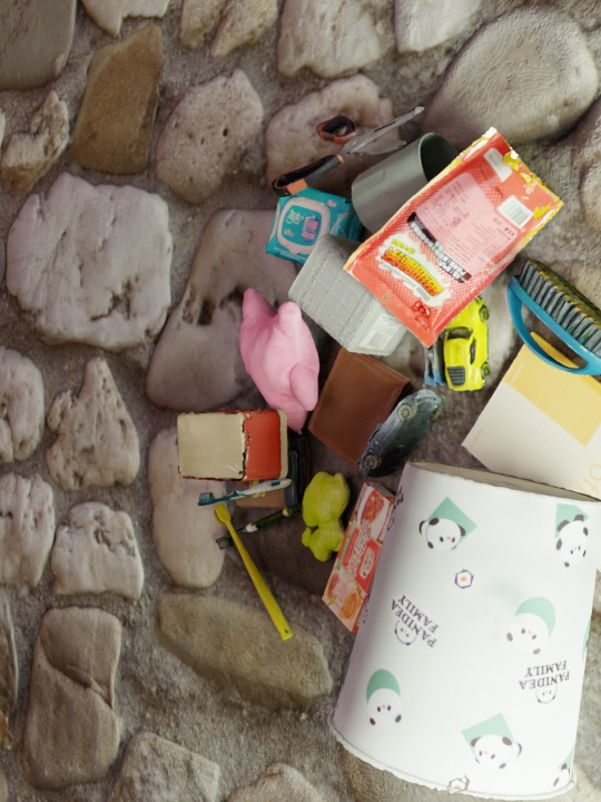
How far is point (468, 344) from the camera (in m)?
1.064
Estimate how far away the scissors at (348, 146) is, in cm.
117.5
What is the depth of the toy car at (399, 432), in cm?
111.6
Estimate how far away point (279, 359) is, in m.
1.188
